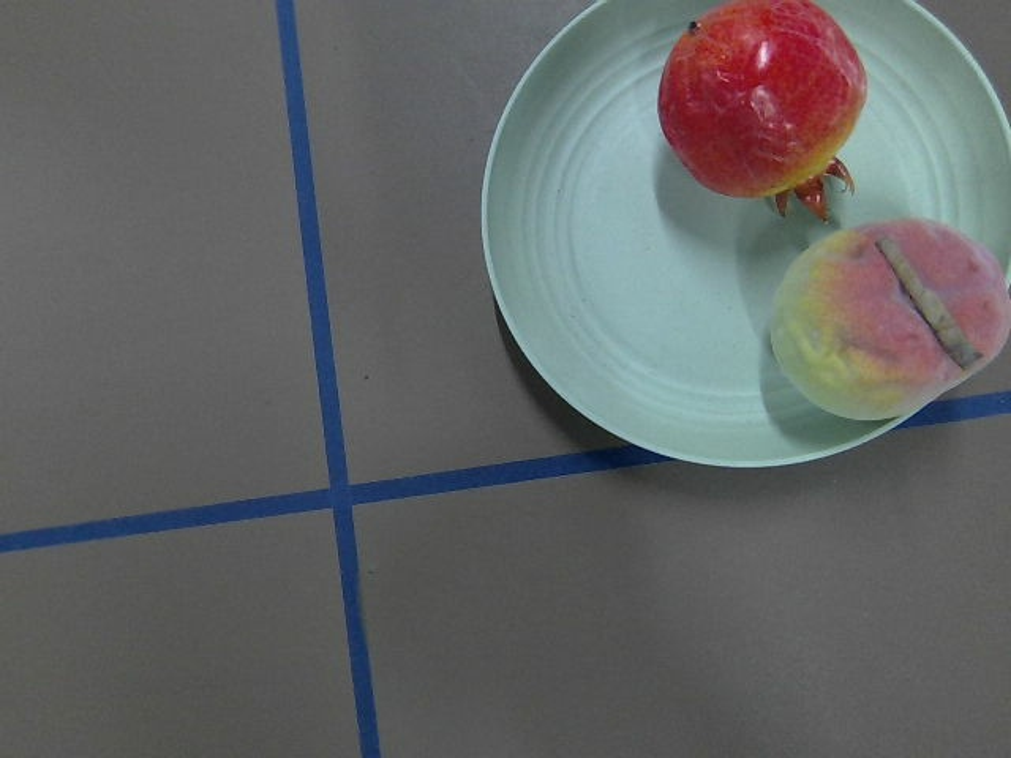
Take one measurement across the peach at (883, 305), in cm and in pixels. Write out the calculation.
True size: about 7.2 cm
Endpoints: (837, 232), (939, 394)
Size in pixels = sqrt((939 - 837)^2 + (394 - 232)^2) = 191 px
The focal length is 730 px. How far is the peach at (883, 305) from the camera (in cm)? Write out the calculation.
Distance from the camera = focal length * true size / size in pixels = 730 * 7.2 / 191 = 27.5 cm
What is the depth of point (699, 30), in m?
0.289
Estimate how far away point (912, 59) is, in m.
0.322
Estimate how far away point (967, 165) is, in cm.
31.7
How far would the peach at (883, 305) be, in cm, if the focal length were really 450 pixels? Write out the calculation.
Distance from the camera = focal length * true size / size in pixels = 450 * 7.2 / 191 = 17.0 cm
